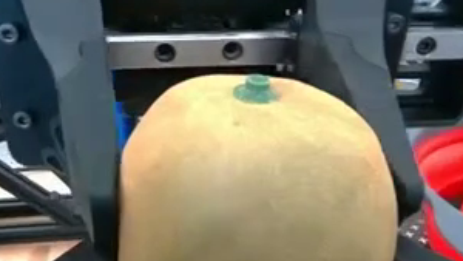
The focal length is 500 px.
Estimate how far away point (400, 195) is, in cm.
8.9
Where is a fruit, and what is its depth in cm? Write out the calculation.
Pixel: (256, 232)
Endpoints: (119, 249), (394, 249)
Size in the image = 394 − 119 = 275 px
Physical size ≈ 4.2 cm
Distance = focal length × physical size ÷ size in the image = 500 × 4.2 ÷ 275 = 7.6 cm
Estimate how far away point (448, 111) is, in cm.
16.9
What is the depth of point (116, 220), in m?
0.083
